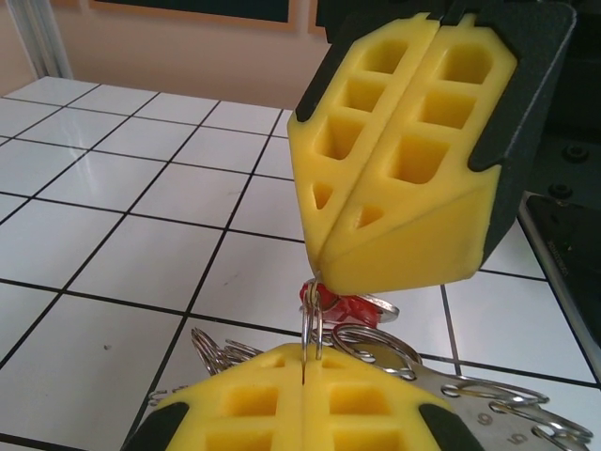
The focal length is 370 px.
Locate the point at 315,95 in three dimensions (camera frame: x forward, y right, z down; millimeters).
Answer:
(94, 4, -33)

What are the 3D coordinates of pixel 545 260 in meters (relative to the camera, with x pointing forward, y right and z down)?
(0.352, 0.236, 0.032)

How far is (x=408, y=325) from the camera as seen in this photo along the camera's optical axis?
28.6cm

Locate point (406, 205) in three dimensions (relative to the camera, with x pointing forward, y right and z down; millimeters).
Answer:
(73, 21, -4)

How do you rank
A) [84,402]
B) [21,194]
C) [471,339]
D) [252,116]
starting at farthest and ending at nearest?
[252,116]
[21,194]
[471,339]
[84,402]

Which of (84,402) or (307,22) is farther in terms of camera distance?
(307,22)

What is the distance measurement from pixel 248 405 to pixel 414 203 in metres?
0.052

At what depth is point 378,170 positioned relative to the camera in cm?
7.9

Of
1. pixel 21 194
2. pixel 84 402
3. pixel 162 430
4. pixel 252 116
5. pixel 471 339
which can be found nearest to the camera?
pixel 162 430

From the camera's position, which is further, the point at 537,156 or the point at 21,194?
the point at 21,194

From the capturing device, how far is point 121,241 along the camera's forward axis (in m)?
0.331

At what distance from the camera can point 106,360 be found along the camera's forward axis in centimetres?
24.6

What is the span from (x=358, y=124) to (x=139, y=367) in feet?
0.754

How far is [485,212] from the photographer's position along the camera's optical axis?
2.85 inches

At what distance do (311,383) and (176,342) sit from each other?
215mm

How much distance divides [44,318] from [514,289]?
0.378m

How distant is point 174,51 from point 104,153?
0.857ft

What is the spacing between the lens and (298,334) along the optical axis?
0.899ft

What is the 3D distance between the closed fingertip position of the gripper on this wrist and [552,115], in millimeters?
97

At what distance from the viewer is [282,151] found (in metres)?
0.476

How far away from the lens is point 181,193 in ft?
1.289

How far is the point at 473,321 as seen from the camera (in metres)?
0.294

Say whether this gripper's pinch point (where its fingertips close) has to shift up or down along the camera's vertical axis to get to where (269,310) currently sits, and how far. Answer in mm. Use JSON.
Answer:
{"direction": "down", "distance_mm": 30}

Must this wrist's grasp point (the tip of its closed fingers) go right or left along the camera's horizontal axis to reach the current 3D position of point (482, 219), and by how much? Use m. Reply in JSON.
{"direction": "right", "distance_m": 0.035}

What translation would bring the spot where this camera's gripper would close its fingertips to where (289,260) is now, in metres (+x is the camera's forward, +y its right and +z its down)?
(0.236, -0.009, -0.005)

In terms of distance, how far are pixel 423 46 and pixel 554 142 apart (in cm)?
5.4

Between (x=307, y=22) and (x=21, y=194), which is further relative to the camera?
(x=307, y=22)
